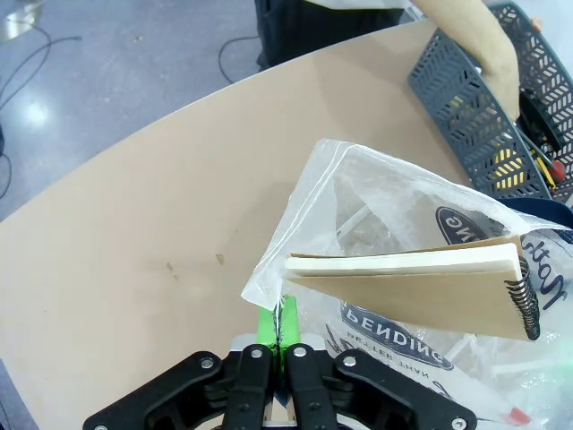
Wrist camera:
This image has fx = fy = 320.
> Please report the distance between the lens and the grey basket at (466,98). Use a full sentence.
In this image, the depth of the grey basket at (466,98) is roughly 29.5 centimeters.
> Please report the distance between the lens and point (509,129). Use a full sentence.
In this image, the depth of point (509,129) is roughly 26.7 centimeters.
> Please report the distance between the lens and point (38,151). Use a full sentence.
In this image, the depth of point (38,151) is roughly 128.8 centimeters.
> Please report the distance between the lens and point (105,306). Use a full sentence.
In this image, the depth of point (105,306) is roughly 33.4 centimeters.
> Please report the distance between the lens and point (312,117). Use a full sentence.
In this image, the depth of point (312,117) is roughly 39.7 centimeters.
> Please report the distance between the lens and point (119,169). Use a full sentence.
In this image, the depth of point (119,169) is roughly 36.3 centimeters.
